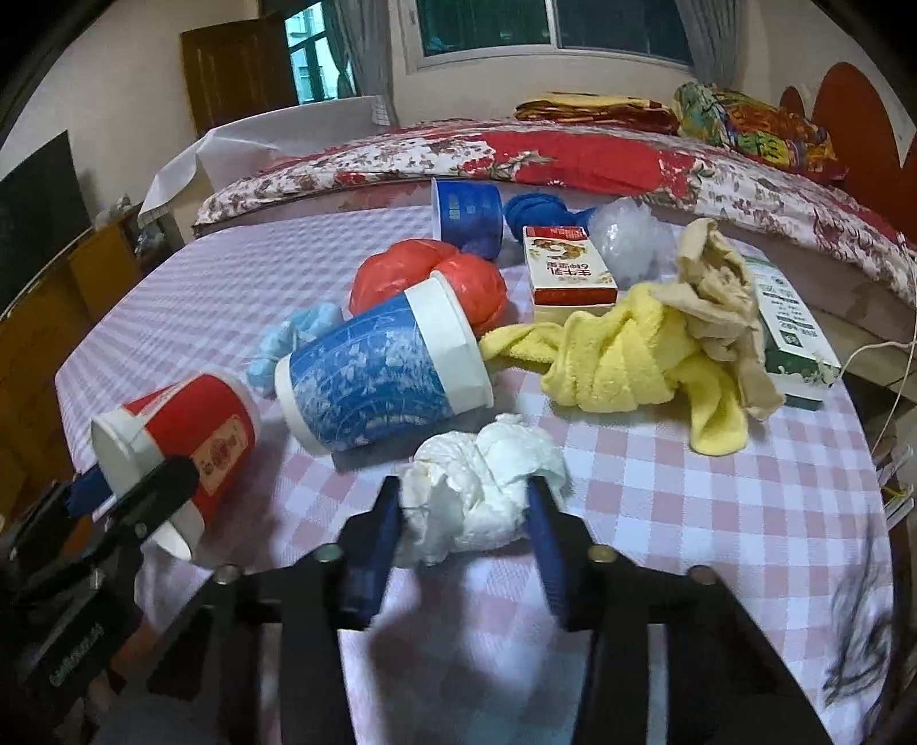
### Which way across the photo must the white tissue wad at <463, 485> be dragged so that it reaches the yellow cloth at <629, 358>? Choose right or left.
(a) left (b) right
b

### Which way along the image's horizontal axis does the blue paper cup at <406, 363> need to go to meet the beige rag? Choose left or right.
(a) left (b) right
b

### in the picture, is the white tissue wad down or up relative to the beige rag?
(a) down (b) up
a

### Is the blue paper cup narrow enough for gripper fingers that max out at 11 cm?
(a) No (b) Yes
b

### Judging by the image, which way, down or up, should the white tissue wad go to reach the blue paper cup?
(a) down (b) up
b

